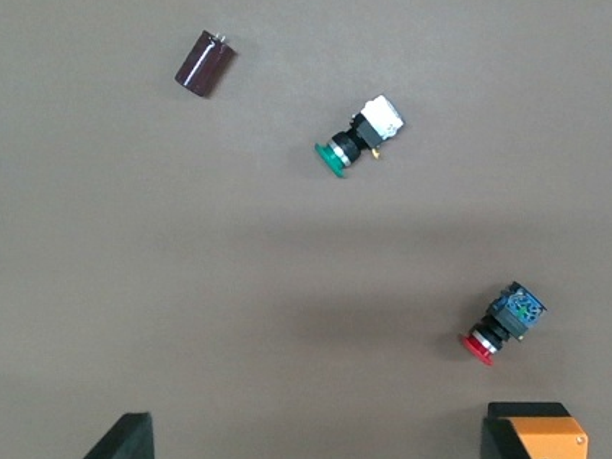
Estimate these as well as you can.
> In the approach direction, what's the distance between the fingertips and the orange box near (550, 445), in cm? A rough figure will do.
32 centimetres
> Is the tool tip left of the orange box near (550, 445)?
yes
